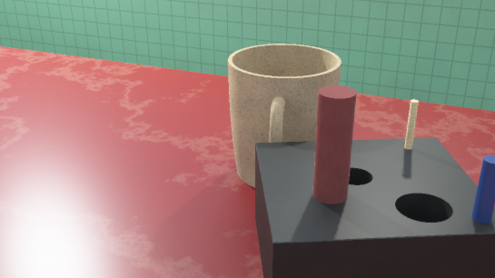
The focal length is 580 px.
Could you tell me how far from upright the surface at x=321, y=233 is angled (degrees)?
90
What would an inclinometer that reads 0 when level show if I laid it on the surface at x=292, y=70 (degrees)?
89
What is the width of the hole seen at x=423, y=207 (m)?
0.035
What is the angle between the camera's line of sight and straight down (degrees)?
65
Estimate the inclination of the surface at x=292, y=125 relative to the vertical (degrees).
2
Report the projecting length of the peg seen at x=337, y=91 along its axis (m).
0.069
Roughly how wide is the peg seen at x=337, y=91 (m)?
0.022
